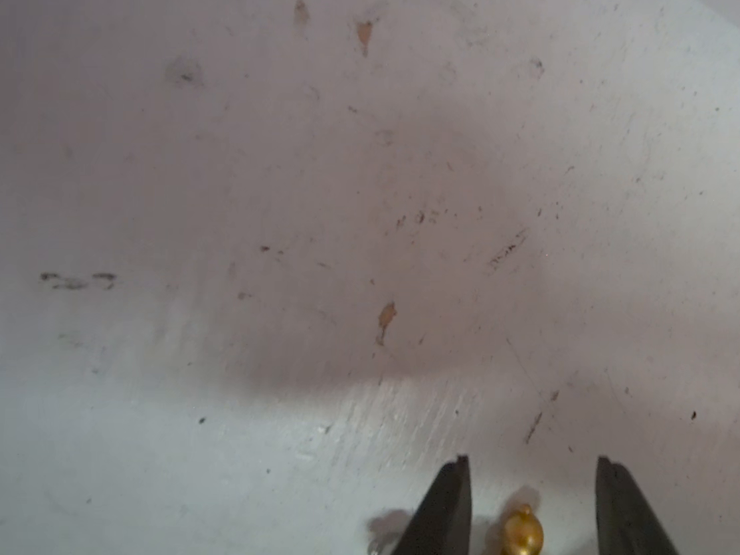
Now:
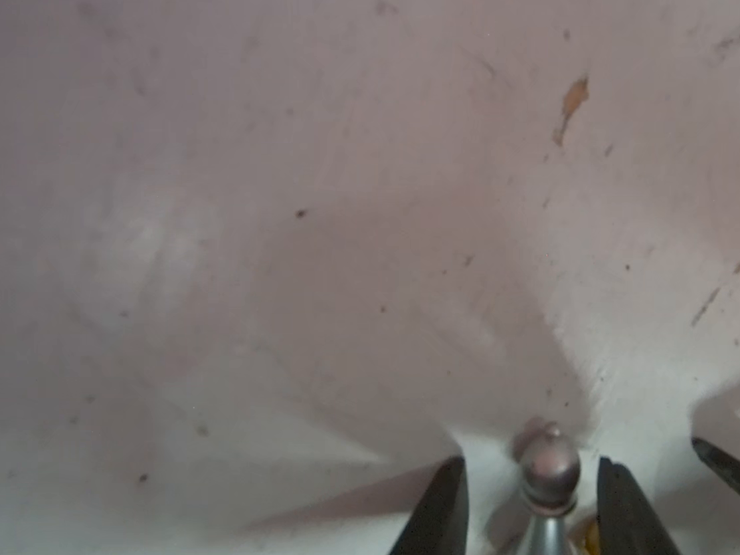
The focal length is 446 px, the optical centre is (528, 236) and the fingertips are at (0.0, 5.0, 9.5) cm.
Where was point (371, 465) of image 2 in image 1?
out of view
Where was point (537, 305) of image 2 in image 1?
[388, 450]
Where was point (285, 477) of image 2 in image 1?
out of view
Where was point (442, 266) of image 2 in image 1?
[308, 436]
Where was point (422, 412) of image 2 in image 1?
[309, 537]
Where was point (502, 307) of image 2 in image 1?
[360, 455]
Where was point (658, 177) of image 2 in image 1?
[465, 350]
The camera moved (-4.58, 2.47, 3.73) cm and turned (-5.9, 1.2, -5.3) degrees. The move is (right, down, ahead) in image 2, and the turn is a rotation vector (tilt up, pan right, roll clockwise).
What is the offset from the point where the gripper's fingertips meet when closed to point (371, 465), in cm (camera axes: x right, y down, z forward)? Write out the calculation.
Same point in image 1: out of view, so can't triangulate
Depth by eye: about 8.6 cm
Right of the camera: about -3.0 cm
Down from the camera: about 4.1 cm
Offset = (right, down, depth) - fingertips = (-3.0, 4.1, 8.6) - (0.0, 5.0, 9.5) = (-3.0, -0.9, -0.9) cm
Between the fingers? maybe
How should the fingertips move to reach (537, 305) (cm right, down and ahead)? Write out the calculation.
Same point in image 1: (388, 450)
Lens distortion: small
Corrected for the turn = (388, 450) rotated by (5.9, -1.2, 5.3) degrees = (367, 384)
Parallax in x = 367 - 537 = -170 px
Pixels from centre = 367 - 528 = -161 px
Depth = (focal length * move right - pixels from centre * move ahead) / parallax = (446 * (-4.58) - (-161) * 3.73) / (-170) = (-2042.68 - (-600.53)) / (-170) = -1442.15 / (-170) = 8.5 cm
Right of the camera = (x - centre x) * depth / focal length = (537 - 528) * 8.5 / 446 = 0.2 cm
Down from the camera = (y - centre y) * depth / focal length = (305 - 236) * 8.5 / 446 = 1.3 cm
Offset = (right, down, depth) - fingertips = (0.2, 1.3, 8.5) - (0.0, 5.0, 9.5) = (0.2, -3.7, -1.0) cm
Between the fingers? no
